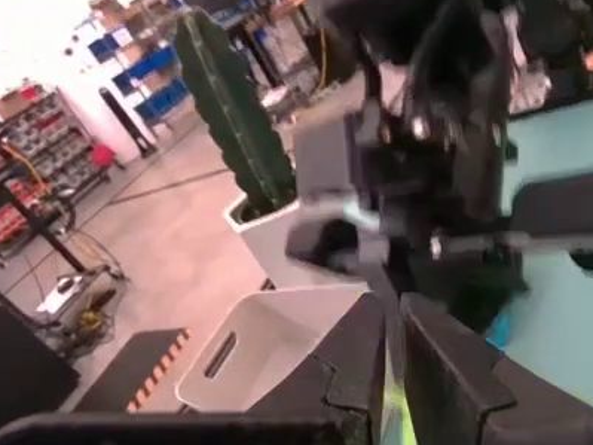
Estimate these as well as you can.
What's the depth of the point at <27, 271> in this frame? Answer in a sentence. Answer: The depth is 13.5 feet.
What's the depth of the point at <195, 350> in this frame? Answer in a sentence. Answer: The depth is 7.7 feet.
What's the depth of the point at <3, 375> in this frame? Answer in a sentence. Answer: The depth is 7.8 feet.
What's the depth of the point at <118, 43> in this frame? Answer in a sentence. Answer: The depth is 18.7 feet.
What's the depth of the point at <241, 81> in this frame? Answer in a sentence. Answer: The depth is 1.6 feet.
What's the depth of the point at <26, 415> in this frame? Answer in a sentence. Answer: The depth is 8.0 feet.
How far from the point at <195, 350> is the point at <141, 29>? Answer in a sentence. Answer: My estimate is 15.0 feet.
